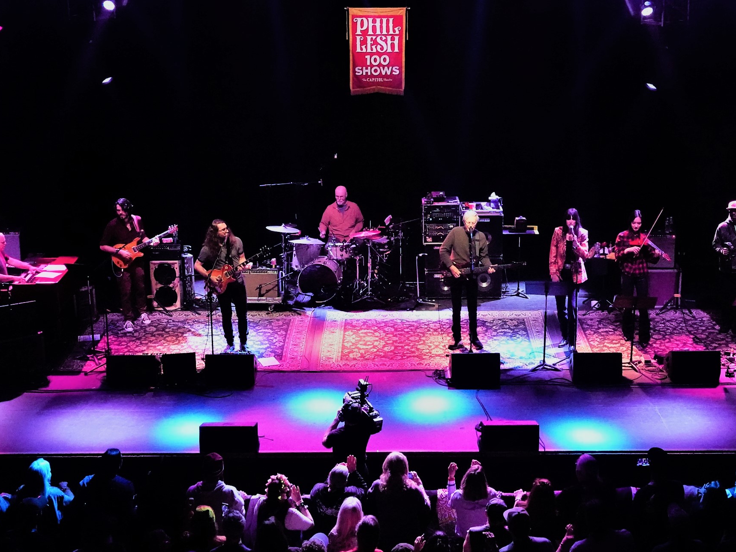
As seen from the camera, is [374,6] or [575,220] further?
[374,6]

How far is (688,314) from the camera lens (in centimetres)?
1203

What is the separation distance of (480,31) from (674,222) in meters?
4.79

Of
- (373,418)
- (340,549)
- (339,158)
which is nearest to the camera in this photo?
(340,549)

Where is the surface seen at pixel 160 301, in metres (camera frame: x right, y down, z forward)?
(-3.29, 0.40, 12.60)

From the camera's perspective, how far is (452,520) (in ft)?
19.9

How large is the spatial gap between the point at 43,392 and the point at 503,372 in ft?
18.6

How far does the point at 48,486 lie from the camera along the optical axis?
613 centimetres

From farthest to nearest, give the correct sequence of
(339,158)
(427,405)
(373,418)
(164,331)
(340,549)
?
(339,158), (164,331), (427,405), (373,418), (340,549)

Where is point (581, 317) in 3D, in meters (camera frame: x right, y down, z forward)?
(3.23, 0.63, 11.98)

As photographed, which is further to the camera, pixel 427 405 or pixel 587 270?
pixel 587 270

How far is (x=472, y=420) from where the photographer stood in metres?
8.58

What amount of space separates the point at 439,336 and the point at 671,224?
4589mm

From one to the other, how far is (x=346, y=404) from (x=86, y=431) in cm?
320

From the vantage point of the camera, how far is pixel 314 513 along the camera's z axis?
19.8 ft

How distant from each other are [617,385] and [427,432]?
8.99ft

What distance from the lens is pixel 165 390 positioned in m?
9.63

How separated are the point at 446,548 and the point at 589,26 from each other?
11087 mm

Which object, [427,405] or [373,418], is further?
[427,405]

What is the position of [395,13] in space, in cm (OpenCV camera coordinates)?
(45, -426, 1286)

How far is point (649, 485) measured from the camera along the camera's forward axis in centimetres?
584

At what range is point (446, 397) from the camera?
927 centimetres

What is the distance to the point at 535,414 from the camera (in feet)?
28.7
